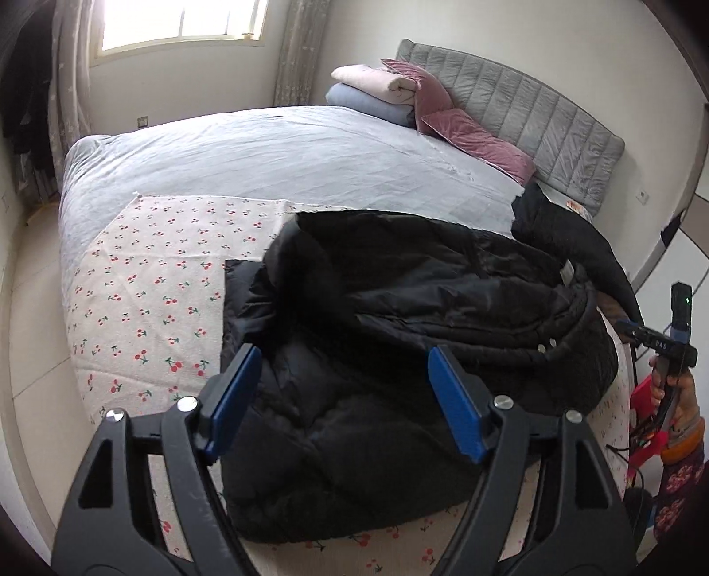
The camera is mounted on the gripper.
Input: Please determine whether the bed at pixel (266, 151) is closer to the camera than the black coat at pixel (399, 355).
Output: No.
Input: distance camera the point at (401, 172)
[centimeters] No need to be exact. Leave out the unit.
Output: 74
Input: How far apart, point to point, are the black coat at pixel (399, 355) and the bed at pixel (266, 151) (centimeters)? No need to be exact. Leave out the unit.
Output: 67
Input: what is distance between the point at (316, 64) and the point at (574, 239)
[centimeters] No need to be exact. Leave out the unit.
Output: 270
Input: The point at (569, 254) and the point at (316, 64): which of them is farther from the lens?
Output: point at (316, 64)
Input: Camera-to-point at (195, 82) range (centimeters)? No need to be exact. Leave out the unit.
Output: 145
Input: Which of the point at (574, 239) and the point at (446, 243) is at the front, depth-wise?
Output: point at (446, 243)
